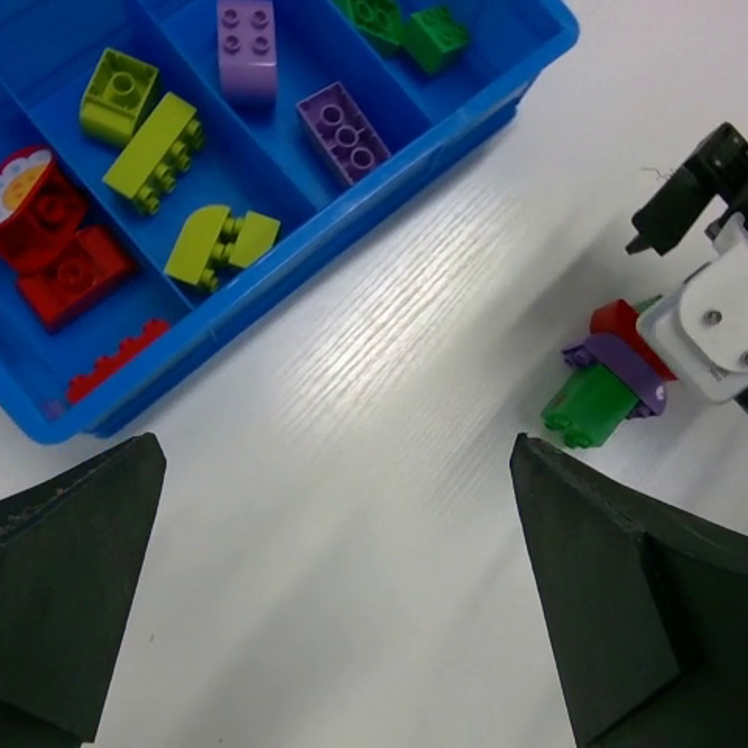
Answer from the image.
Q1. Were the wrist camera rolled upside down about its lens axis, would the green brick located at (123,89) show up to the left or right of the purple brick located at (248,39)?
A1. right

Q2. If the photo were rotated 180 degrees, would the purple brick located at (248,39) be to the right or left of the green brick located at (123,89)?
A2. left

